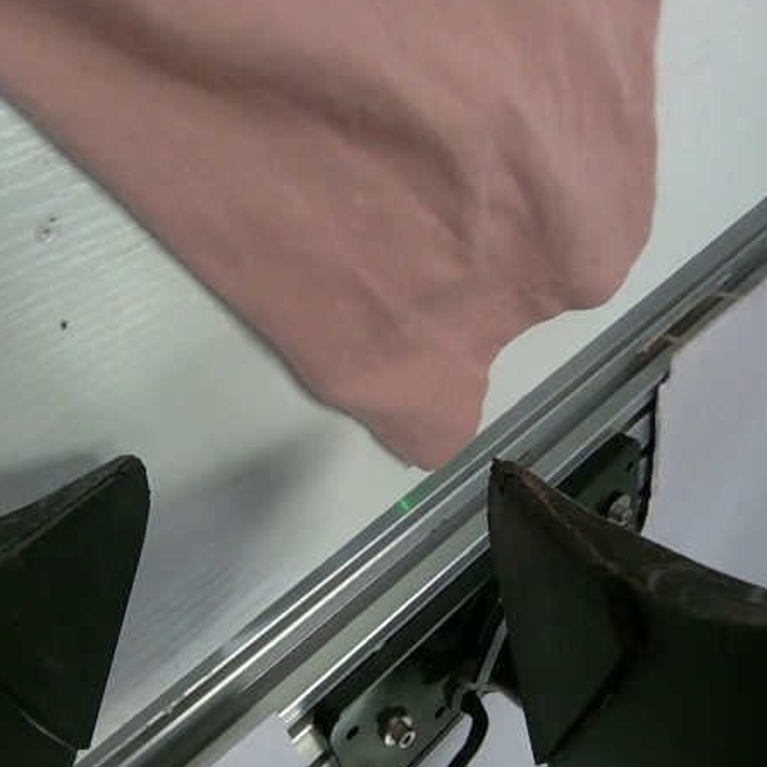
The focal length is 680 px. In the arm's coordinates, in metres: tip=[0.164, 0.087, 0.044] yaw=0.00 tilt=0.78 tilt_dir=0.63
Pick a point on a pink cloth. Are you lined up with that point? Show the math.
Pink cloth: at (399, 167)
Where the gripper would land if lowered vertically: (230, 414)
Offset right in the picture ≈ 0.046 m
Offset up in the picture ≈ 0.058 m
Picture right, in the arm's axes = (cos(yaw), sin(yaw)) = (cos(0.00), sin(0.00)) = (1.000, 0.000)
Picture up, in the arm's axes = (-sin(yaw), cos(yaw)) = (0.000, 1.000)
Move = offset right · picture right + offset up · picture up = 0.046 · (1.000, 0.000) + 0.058 · (0.000, 1.000) = (0.046, 0.058) m
Target = tip + move = (0.164, 0.087) + (0.046, 0.058) = (0.210, 0.145) m
Length of the move = √(0.046² + 0.058²) = 0.074 m
Lined up (within 0.02 m)? 0.074 ≥ 0.02, so no
